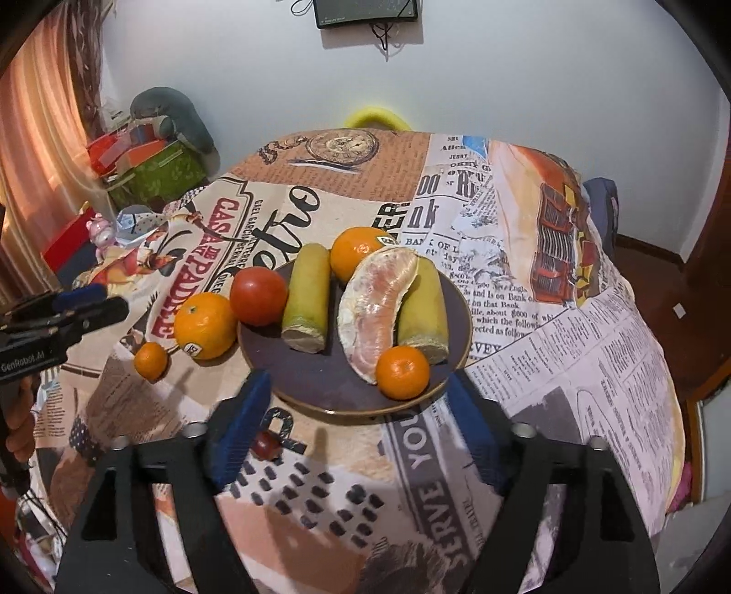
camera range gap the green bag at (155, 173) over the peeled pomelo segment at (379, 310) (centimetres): 82.9
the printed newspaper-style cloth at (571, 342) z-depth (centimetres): 19.9
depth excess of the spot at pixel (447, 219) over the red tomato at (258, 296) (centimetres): 12.3
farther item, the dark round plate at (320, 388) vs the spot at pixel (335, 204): spot at pixel (335, 204)
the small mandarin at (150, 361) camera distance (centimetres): 21.1
